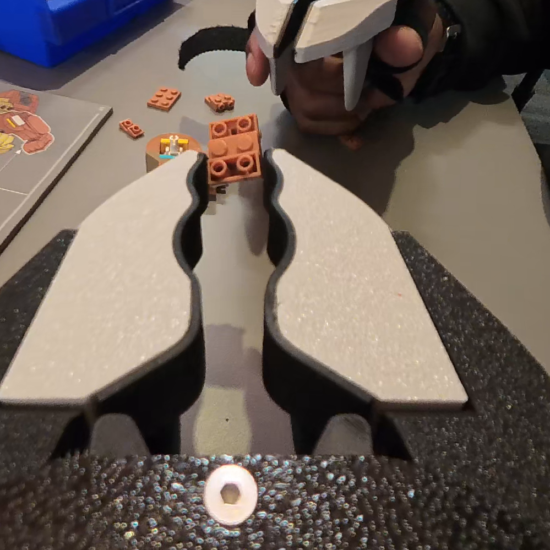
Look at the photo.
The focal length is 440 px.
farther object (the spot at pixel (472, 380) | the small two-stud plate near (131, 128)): the small two-stud plate near (131, 128)
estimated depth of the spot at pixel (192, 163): 11.1 cm
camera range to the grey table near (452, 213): 27.6 cm
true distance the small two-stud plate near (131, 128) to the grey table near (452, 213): 20.8 cm
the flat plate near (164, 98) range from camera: 29.4 cm
